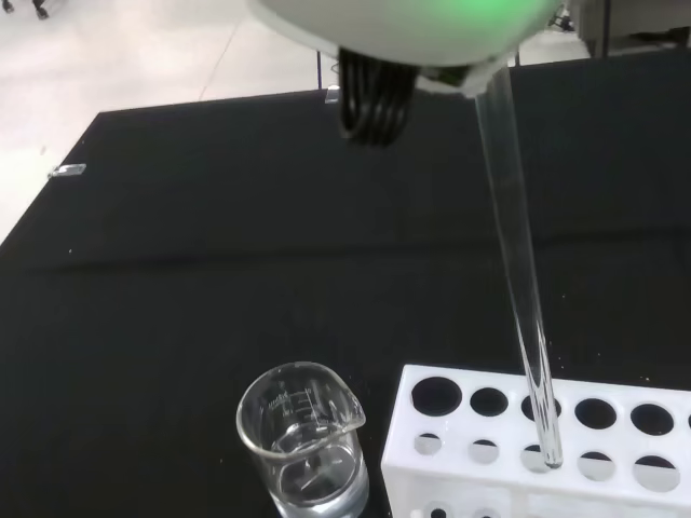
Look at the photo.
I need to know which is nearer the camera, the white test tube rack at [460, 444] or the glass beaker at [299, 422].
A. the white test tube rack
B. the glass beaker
A
